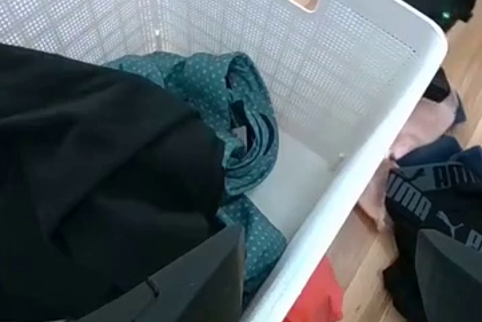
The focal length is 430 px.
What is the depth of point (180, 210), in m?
0.28
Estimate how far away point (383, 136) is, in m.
0.28
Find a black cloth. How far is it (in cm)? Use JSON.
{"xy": [36, 165], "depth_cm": 25.4}
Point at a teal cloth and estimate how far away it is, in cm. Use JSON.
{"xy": [216, 110], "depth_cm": 44.3}
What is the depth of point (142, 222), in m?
0.25
